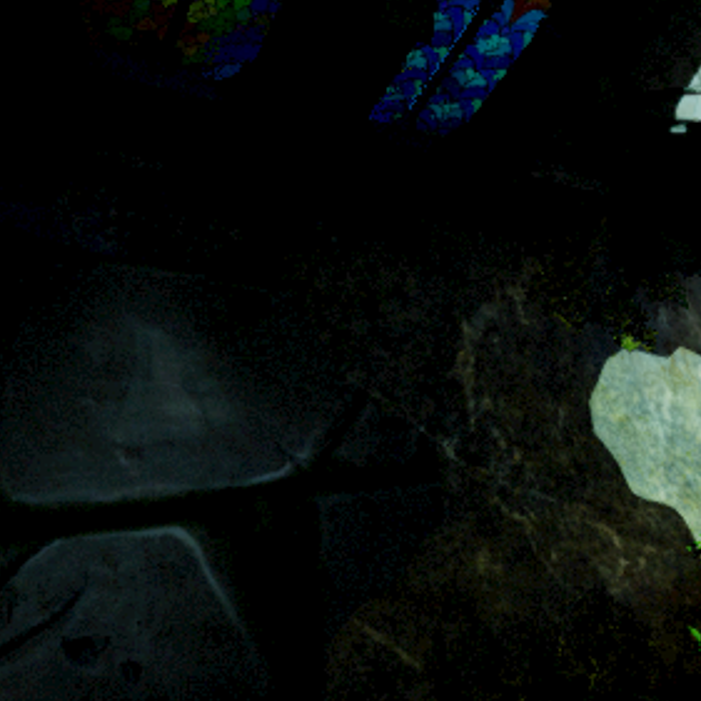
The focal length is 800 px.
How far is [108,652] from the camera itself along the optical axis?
755 centimetres

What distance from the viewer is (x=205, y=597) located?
8.21 metres

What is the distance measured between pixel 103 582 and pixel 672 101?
28.4ft

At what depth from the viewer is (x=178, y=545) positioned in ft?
27.6

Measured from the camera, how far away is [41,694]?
23.4 feet

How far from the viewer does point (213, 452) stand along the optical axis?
361 inches

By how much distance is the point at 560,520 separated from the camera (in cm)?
1069

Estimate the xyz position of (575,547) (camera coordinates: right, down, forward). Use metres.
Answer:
(3.11, 2.75, 10.44)

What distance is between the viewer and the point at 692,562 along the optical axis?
430 inches

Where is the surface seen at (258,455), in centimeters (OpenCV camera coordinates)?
(-97, 125, 939)

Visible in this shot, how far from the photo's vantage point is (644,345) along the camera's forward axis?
1333 centimetres

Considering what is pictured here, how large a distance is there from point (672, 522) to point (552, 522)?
7.51ft

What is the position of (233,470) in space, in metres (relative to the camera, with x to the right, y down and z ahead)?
(-1.21, 1.39, 9.15)

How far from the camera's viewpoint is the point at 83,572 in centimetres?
788
